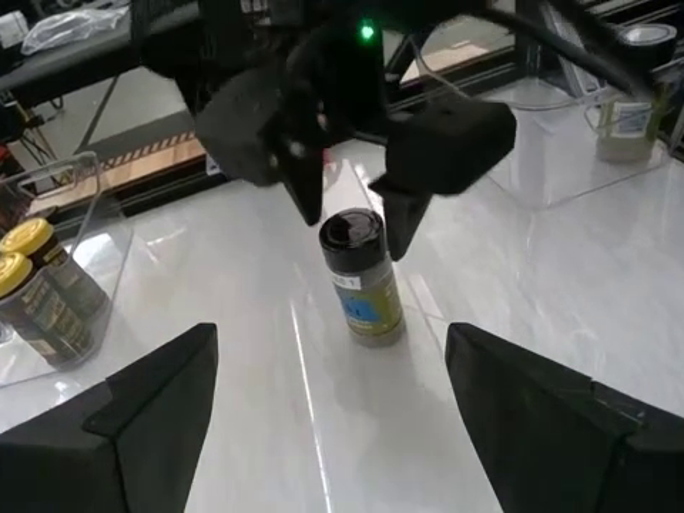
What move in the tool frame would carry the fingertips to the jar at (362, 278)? 3.5 cm right, then 5.8 cm down, then 18.3 cm forward.
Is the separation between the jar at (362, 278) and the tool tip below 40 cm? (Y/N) Y.
